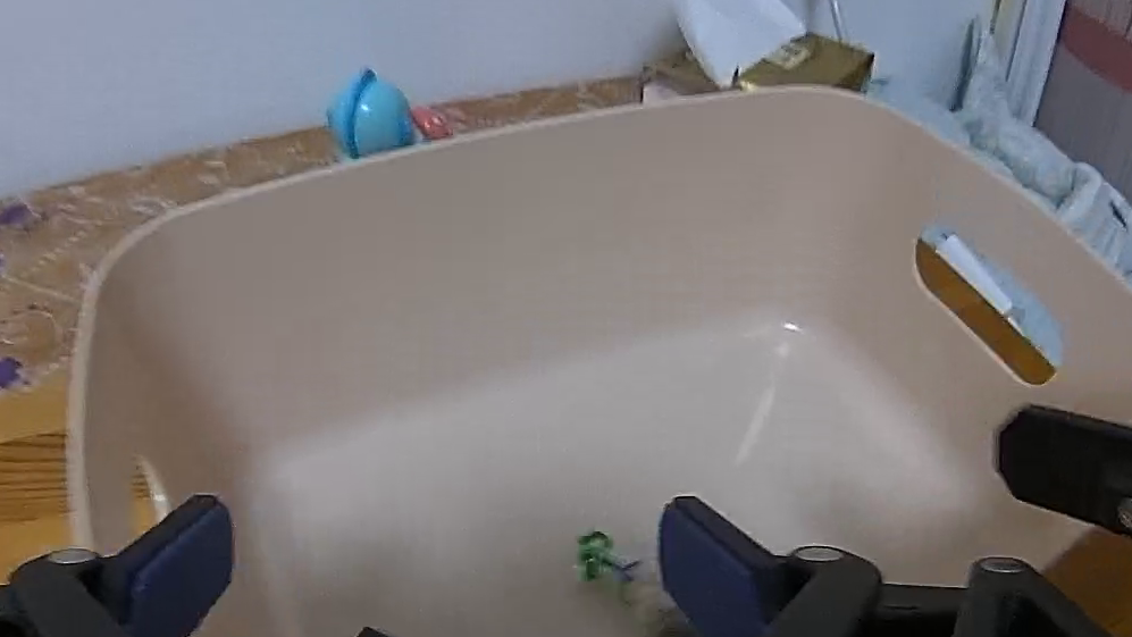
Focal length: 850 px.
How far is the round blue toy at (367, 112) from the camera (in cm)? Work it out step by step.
Real size: about 4.4 cm
Opposite edges: (328, 124), (407, 101)
Apparent size = sqrt((407 - 328)^2 + (124 - 101)^2) = 82 px
Distance from the camera = focal length * real size / apparent size = 850 * 4.4 / 82 = 45.6 cm
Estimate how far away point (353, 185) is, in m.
0.269
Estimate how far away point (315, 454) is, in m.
0.321
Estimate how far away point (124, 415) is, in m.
0.219
